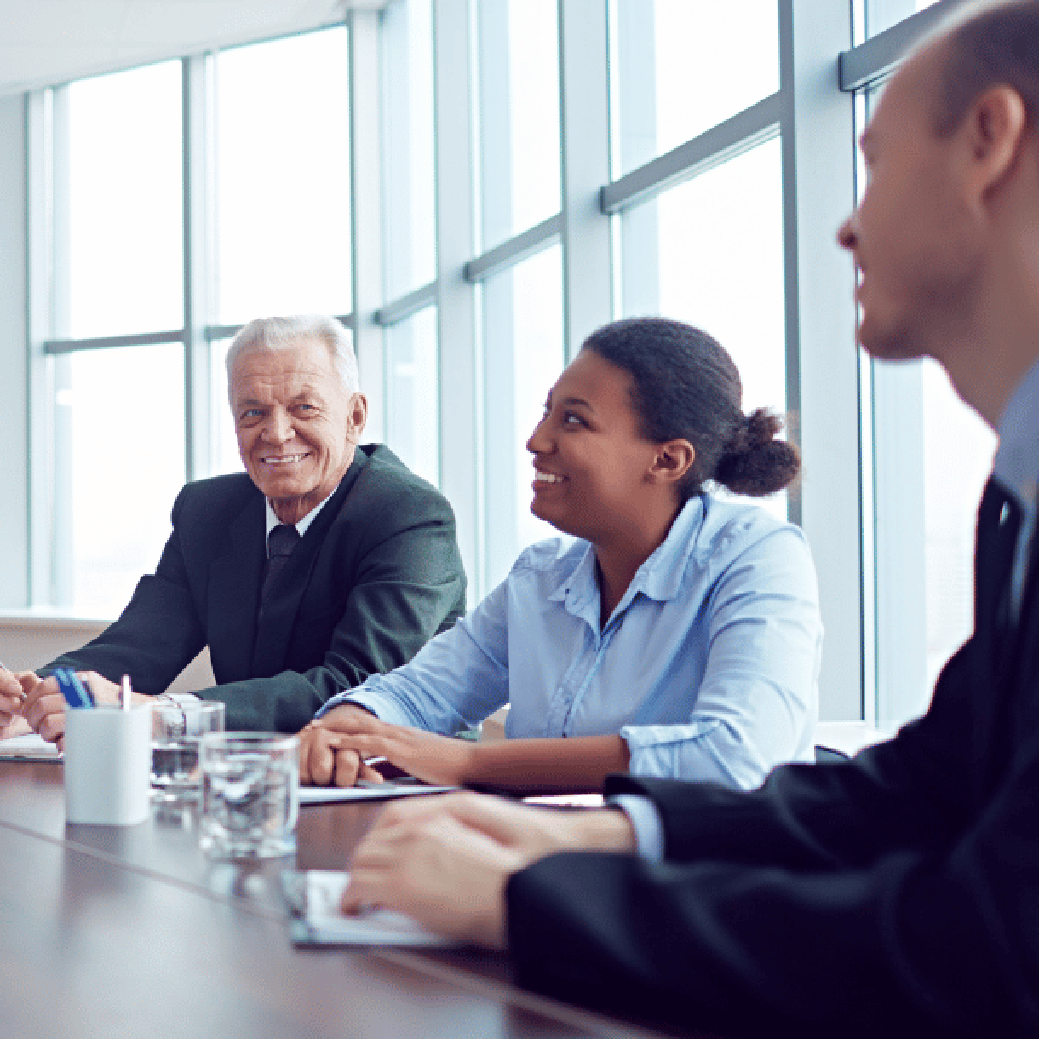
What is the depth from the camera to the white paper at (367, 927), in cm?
81.3
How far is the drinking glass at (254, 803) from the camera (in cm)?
107.8
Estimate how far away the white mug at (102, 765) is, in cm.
123.5
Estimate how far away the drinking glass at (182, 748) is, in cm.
138.1
